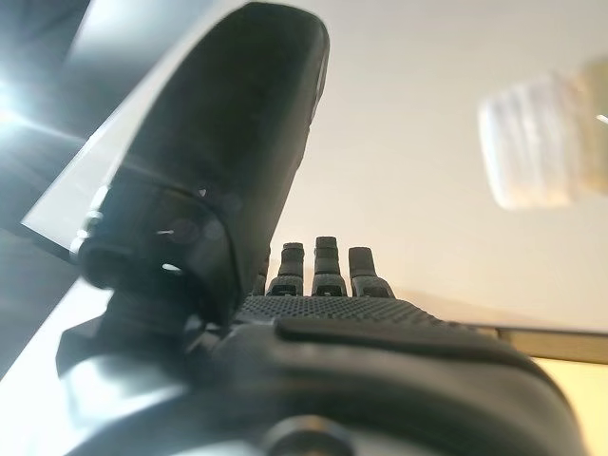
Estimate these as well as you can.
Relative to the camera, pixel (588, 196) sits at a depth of 24 centimeters.
